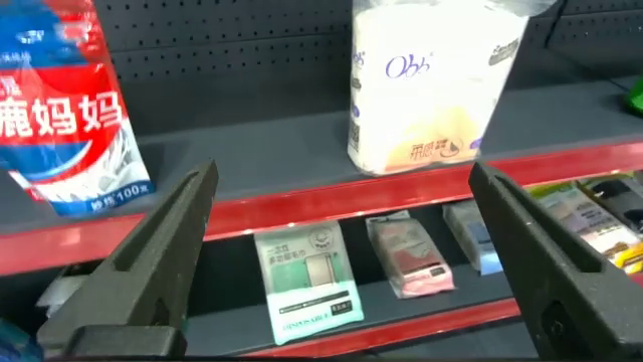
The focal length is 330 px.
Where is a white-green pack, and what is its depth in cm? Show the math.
Pixel: (308, 282)
Edges: (265, 290), (350, 270)
Apparent size = √((350 − 265)² + (290 − 270)²) = 87 px
Actual size ≈ 16.2 cm
Depth = focal length × actual size ÷ apparent size = 330 × 16.2 ÷ 87 = 61.4 cm
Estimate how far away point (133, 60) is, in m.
0.50
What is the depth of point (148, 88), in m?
0.50
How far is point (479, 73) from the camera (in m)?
0.29
